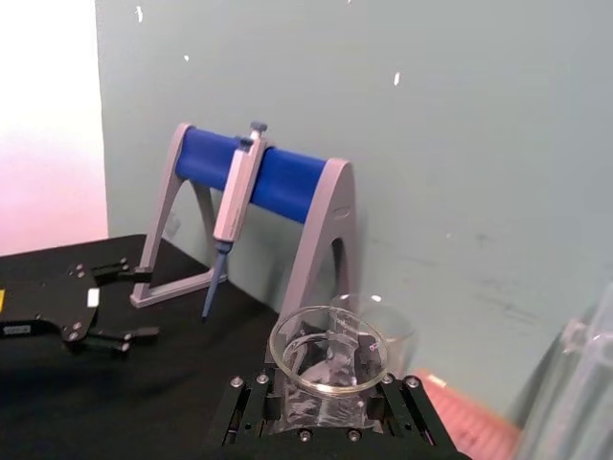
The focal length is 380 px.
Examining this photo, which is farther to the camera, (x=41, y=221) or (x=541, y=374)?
(x=41, y=221)

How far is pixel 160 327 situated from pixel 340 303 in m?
0.265

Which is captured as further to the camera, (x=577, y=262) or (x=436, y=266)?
(x=436, y=266)

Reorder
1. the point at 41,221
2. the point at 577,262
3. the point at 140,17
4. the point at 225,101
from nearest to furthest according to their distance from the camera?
the point at 577,262, the point at 225,101, the point at 140,17, the point at 41,221

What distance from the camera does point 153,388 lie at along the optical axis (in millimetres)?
419

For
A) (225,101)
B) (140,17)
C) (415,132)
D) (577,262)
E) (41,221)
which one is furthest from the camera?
(41,221)

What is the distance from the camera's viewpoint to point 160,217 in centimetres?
54.3

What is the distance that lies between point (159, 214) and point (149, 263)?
0.074 m

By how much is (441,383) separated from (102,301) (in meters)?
0.486

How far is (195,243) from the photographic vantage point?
0.747 metres

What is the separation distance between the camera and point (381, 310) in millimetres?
434

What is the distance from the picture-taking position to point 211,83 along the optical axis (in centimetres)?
63.3

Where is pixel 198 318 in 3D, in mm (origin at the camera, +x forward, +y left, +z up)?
(559, 156, -131)

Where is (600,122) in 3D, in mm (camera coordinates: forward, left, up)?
(296, -234, 86)

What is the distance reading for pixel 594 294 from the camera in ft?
1.040

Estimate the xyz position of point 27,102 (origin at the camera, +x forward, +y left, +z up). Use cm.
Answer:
(85.3, 63.2, 29.3)

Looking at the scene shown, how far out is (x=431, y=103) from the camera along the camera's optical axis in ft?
1.261

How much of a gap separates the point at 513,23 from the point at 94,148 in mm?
981

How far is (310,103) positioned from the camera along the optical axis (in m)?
0.494

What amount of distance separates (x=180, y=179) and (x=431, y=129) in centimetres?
35.0

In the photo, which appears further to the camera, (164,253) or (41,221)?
(41,221)

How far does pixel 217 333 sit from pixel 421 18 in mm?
458

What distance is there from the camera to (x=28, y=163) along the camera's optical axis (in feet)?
2.930
